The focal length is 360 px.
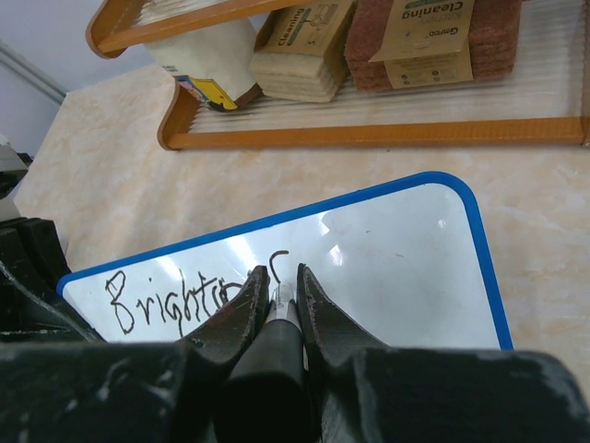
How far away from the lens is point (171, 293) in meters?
0.243

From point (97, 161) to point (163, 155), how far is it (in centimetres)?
16.7

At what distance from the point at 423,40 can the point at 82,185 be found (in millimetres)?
567

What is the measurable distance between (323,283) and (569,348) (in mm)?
182

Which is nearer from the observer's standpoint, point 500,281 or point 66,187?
point 500,281

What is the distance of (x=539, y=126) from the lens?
0.952 ft

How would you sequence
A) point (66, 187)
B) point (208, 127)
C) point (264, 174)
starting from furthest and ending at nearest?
point (66, 187), point (208, 127), point (264, 174)

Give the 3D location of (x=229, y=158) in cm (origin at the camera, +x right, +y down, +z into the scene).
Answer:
(-8.6, -8.6, 47.1)

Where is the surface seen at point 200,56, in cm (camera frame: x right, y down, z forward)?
(-10.6, -18.7, 40.1)

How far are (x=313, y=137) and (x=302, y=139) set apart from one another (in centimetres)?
1.3

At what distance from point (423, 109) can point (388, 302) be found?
0.248 meters

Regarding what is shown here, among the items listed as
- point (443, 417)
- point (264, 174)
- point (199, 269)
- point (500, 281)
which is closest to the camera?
point (443, 417)

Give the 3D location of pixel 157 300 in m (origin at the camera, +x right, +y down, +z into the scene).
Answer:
(-0.095, 0.052, 0.248)

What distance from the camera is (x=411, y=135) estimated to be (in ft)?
1.123

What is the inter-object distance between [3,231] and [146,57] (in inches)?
20.98

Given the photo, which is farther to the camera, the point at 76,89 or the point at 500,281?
the point at 76,89

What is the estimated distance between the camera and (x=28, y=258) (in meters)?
0.272

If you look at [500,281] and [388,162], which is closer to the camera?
[500,281]

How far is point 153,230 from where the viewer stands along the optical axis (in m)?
0.480

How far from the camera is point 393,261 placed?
189 millimetres

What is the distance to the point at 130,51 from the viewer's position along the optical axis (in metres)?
0.678

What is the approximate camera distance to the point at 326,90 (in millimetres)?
392

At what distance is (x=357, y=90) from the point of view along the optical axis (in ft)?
1.349
